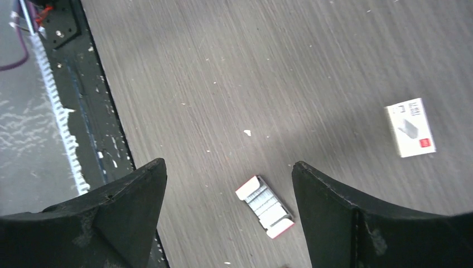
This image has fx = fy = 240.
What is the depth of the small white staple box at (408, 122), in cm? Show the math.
Physical size ≈ 5.6 cm
Opposite edges: (403, 102), (418, 155)
Size in pixels = √((418 - 403)² + (155 - 102)²) = 55 px
Depth = focal length · physical size / size in pixels = 240 · 5.6 / 55 = 24.4 cm
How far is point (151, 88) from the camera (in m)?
0.37
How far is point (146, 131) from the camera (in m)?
0.37
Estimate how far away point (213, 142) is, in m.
0.34
